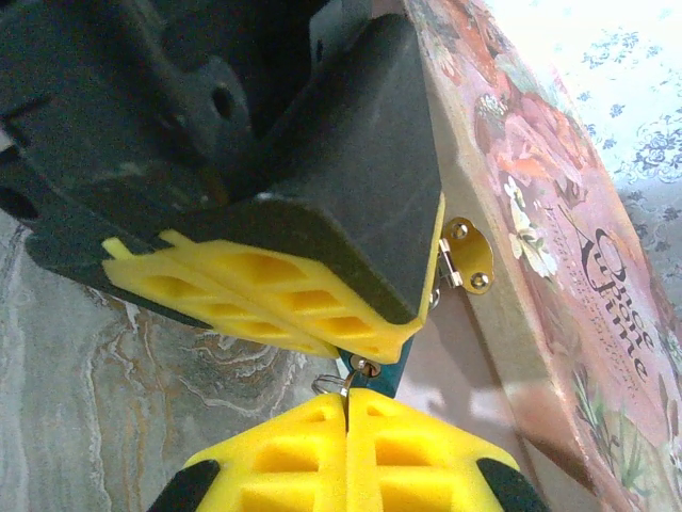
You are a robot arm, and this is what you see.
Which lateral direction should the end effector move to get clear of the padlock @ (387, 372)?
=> Left
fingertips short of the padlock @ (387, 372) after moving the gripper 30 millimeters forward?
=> No
